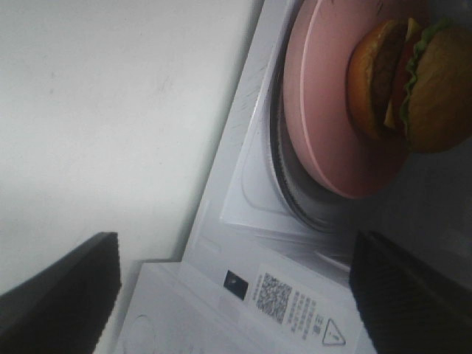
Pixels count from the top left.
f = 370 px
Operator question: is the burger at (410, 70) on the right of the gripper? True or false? True.
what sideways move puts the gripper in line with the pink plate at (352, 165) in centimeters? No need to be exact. My estimate is 11cm right.
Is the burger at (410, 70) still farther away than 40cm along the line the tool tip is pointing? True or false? False.
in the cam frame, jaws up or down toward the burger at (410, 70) Shift up.
